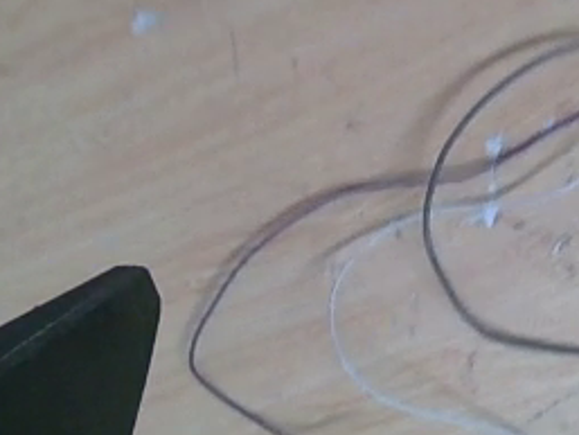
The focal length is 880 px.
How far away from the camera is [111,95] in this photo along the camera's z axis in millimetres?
370

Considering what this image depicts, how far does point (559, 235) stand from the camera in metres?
0.367

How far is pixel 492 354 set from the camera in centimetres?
37.8

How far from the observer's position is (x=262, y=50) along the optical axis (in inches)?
14.27

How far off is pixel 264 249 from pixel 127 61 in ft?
0.310

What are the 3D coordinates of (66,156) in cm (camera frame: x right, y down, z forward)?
(-9.0, -2.5, 37.5)

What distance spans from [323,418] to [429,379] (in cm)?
4.9

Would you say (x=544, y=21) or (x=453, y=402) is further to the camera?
(x=453, y=402)

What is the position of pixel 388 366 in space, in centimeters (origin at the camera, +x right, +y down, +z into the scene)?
(4.3, 6.4, 38.2)

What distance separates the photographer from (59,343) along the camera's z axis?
117 mm

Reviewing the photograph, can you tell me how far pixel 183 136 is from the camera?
370 mm

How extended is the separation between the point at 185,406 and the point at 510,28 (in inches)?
8.31

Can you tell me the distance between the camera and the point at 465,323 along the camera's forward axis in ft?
1.234

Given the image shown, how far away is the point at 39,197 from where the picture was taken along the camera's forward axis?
14.92 inches

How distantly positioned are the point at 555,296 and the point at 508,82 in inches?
3.73

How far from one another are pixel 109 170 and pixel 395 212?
11.9 centimetres

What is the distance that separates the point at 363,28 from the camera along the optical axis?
358mm

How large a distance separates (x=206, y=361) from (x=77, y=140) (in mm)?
106

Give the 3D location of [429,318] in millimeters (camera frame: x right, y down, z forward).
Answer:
(60, 43, 377)

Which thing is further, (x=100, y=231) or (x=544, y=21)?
(x=100, y=231)

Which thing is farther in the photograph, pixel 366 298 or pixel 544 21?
pixel 366 298
